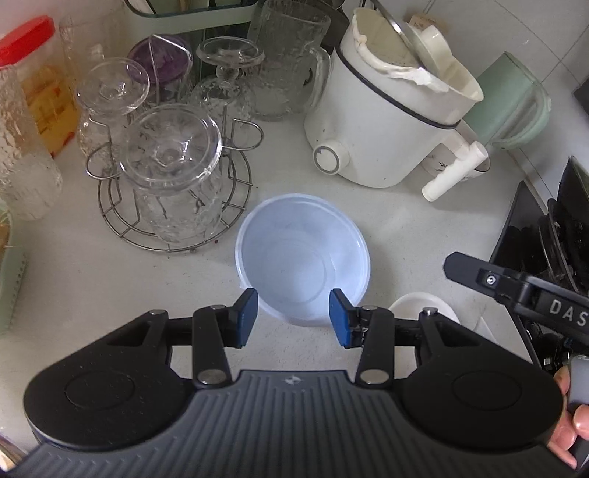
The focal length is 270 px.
What's the depth of the pale blue plastic bowl at pixel (x=302, y=257) in this frame? Reply in plain English. -> About 27.9 cm.
How far away does the counter at pixel (x=110, y=279) sit from the point where this was shot? Reply in plain English. -> 21.2 cm.
Roughly how far is point (x=187, y=309) from the counter at pixel (x=110, y=279) in the actual scene? Reply in plain English. -> About 8.0 cm, straight-line.
Next, the distance between the pale blue plastic bowl at pixel (x=302, y=257) and point (x=376, y=200). Reply in plain English. -> It's about 13.6 cm.
What's the camera depth reading for point (x=376, y=200)? Reply in plain English. -> I'd say 34.6 cm.
How long would a straight line from point (x=462, y=311) to point (x=216, y=22) be? Reply in plain English. -> Estimated: 47.7 cm.
Nearer to camera: point (x=462, y=311), or point (x=232, y=398)? Reply in plain English. -> Point (x=232, y=398) is closer to the camera.
